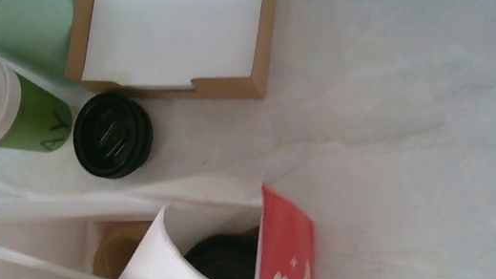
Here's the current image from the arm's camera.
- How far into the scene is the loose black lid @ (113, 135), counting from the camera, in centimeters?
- around 41.0 centimeters
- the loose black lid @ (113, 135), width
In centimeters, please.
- around 8.9 centimeters
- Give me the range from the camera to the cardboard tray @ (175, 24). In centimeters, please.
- around 37.3 centimeters
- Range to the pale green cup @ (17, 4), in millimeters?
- around 339 millimeters
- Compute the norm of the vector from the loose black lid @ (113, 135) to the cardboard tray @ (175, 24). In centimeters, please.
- around 13.4 centimeters
